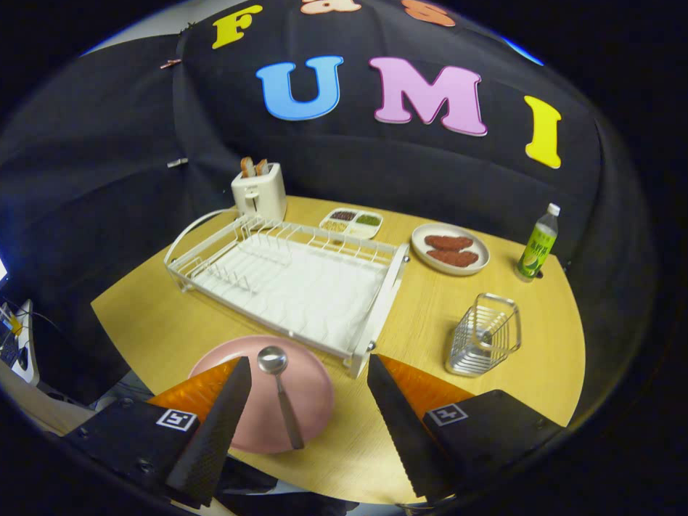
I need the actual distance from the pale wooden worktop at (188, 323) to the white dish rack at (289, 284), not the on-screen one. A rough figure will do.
213 millimetres
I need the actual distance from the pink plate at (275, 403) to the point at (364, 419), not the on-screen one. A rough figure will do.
116 millimetres
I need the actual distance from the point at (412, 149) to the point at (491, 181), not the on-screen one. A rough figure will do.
279 millimetres
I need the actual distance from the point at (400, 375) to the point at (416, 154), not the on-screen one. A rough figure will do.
720 millimetres
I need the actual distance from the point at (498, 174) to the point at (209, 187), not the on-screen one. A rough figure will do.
1135 millimetres
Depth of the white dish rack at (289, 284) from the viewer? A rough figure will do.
440 millimetres
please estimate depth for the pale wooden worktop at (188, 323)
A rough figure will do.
346 millimetres
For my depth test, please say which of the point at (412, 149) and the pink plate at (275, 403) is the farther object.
the point at (412, 149)
